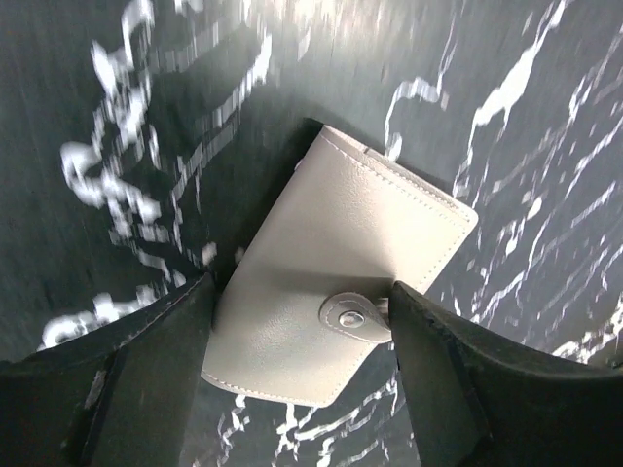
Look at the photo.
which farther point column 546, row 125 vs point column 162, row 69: Point column 546, row 125
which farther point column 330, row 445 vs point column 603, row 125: Point column 330, row 445
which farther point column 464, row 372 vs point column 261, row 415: Point column 261, row 415
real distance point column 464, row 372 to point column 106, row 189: 11.2 cm
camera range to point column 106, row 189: 11.9 cm
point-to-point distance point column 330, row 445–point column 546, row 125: 22.6 cm
